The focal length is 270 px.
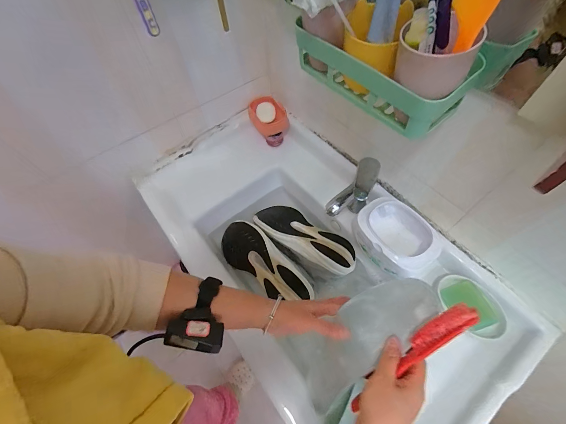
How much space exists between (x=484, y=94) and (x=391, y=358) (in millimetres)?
361

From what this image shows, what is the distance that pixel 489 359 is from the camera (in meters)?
0.457

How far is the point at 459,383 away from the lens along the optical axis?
459mm

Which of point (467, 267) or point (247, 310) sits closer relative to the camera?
point (247, 310)

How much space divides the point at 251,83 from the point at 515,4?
568 millimetres

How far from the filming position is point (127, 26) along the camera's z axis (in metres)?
0.473

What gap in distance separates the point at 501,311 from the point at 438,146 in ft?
1.062

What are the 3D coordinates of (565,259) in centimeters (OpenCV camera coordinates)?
(42.0, 7.1, 39.6)

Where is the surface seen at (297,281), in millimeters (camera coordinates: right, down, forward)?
(32, 156, 594)

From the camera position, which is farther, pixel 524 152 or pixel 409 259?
pixel 409 259

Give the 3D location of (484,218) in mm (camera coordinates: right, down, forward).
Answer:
(345, 11, 456)

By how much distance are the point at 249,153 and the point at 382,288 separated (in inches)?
20.43

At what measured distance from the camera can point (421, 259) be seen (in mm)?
490

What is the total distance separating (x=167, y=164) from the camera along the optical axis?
2.385ft

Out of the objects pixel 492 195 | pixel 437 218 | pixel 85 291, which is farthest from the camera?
pixel 437 218

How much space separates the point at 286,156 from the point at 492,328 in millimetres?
574

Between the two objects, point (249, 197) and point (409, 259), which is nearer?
point (409, 259)

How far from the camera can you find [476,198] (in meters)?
0.448

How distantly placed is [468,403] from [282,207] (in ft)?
1.784

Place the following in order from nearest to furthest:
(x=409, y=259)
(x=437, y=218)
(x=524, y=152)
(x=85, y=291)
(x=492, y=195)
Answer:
(x=85, y=291)
(x=524, y=152)
(x=492, y=195)
(x=409, y=259)
(x=437, y=218)

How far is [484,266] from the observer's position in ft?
1.692

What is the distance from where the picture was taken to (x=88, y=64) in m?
0.534

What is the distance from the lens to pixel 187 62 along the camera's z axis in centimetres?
57.9
